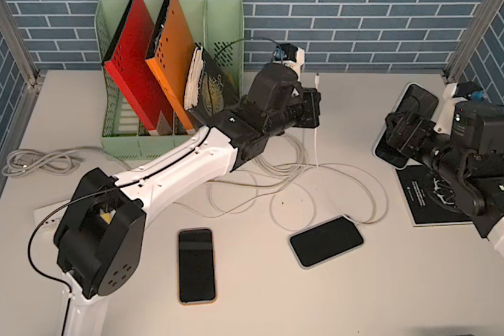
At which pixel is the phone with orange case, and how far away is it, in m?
(195, 246), 0.903 m
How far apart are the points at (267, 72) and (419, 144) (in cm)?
26.9
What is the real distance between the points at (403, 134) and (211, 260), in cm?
44.2
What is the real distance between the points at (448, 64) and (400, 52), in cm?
15.9
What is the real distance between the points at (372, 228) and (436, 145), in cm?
34.5
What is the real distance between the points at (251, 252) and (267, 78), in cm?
42.2
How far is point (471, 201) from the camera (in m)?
0.546
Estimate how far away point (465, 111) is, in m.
0.582
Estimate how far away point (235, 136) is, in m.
0.640
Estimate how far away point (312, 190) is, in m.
1.008
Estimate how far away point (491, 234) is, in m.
0.540
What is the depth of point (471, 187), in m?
0.560
